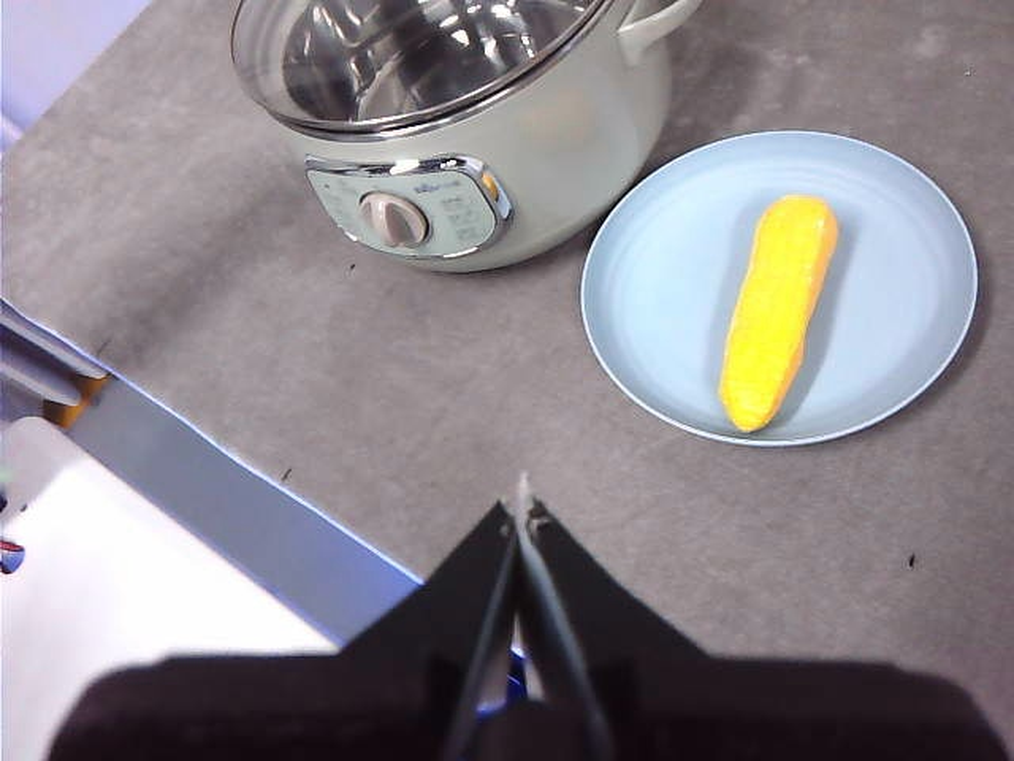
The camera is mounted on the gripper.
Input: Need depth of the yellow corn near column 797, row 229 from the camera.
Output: approximately 37.1 cm
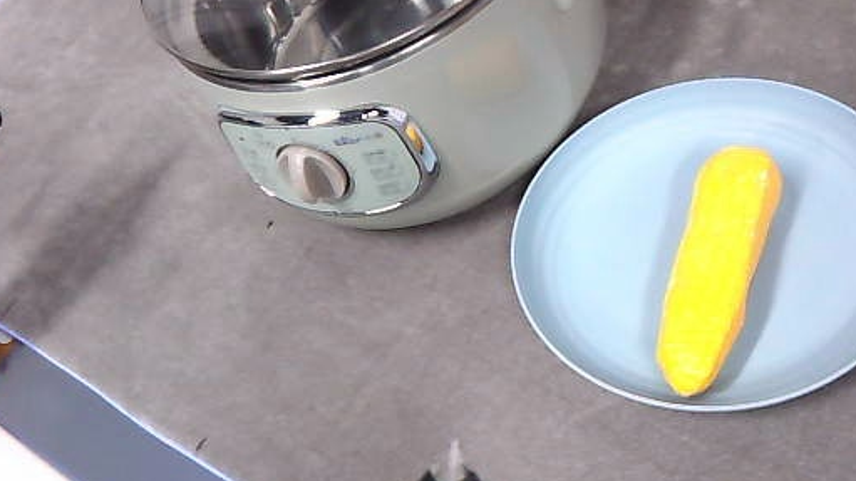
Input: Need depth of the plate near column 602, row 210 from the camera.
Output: approximately 42.9 cm
